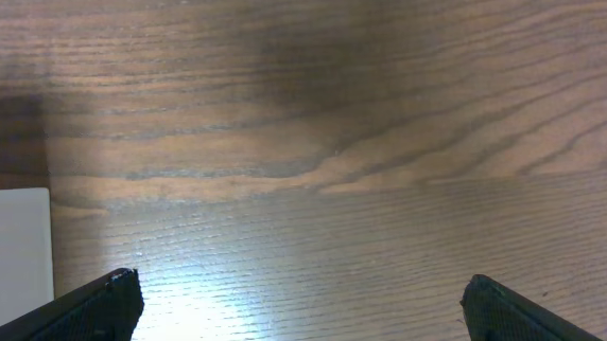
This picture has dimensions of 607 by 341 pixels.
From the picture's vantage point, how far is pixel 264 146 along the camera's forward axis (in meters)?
0.227

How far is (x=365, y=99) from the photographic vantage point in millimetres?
235

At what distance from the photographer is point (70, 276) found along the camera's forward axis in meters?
0.213

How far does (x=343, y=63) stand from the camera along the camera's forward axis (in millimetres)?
234

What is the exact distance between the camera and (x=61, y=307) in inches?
2.64

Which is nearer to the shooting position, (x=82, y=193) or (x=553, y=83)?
(x=82, y=193)

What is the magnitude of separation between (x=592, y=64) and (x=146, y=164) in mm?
322

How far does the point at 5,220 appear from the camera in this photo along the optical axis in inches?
8.20

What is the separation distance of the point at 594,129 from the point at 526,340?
25.4 centimetres

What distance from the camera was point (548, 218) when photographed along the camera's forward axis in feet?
0.808

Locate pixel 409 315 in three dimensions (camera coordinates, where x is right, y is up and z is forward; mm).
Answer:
(72, -99, 234)

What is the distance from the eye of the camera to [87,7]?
21.7cm

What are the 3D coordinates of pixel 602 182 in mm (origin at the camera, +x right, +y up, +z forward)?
(217, -9, 251)

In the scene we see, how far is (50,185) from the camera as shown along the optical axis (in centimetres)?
21.3

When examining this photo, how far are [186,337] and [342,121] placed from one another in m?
0.175

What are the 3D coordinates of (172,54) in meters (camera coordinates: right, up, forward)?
(-0.085, 0.076, 0.222)

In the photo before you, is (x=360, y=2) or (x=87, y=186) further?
(x=360, y=2)

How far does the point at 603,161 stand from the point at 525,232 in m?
0.079

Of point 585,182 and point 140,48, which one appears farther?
point 585,182

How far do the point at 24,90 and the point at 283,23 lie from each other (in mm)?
170

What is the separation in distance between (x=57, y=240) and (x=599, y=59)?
394mm
